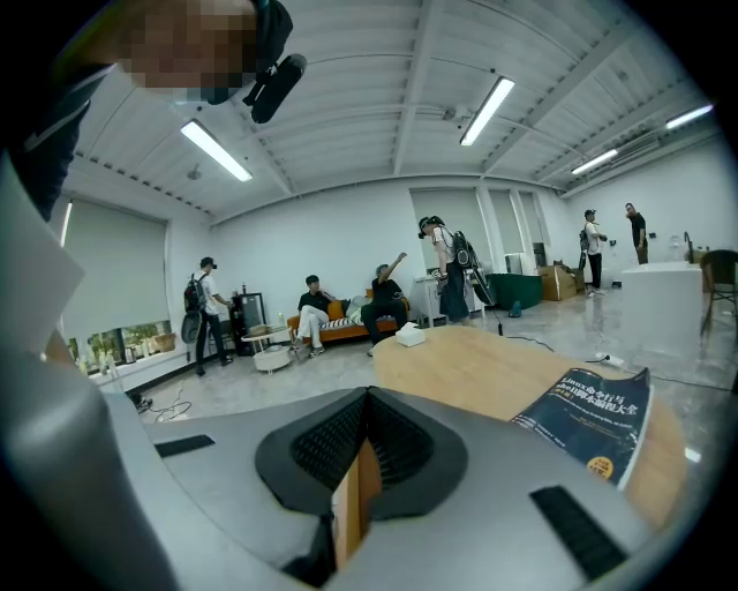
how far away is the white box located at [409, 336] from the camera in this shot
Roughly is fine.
72 centimeters.
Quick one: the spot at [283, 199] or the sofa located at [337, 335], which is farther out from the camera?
The spot at [283, 199].
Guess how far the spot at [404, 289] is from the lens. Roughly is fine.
290 centimeters.
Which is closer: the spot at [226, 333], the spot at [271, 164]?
The spot at [271, 164].
